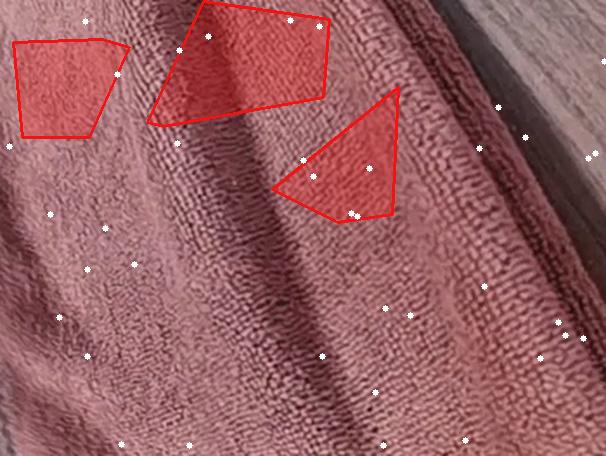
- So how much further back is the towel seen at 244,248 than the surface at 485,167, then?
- 2.8 cm
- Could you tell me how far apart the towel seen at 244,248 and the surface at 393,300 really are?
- 3.4 cm
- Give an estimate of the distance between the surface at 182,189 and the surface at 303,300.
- 3.7 cm
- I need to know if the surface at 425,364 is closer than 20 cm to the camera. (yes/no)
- yes
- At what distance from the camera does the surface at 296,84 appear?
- 11.6 cm
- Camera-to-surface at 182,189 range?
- 12.7 cm
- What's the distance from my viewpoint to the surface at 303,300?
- 11.3 cm
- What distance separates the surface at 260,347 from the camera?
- 11.6 cm
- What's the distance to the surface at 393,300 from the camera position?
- 10.3 cm
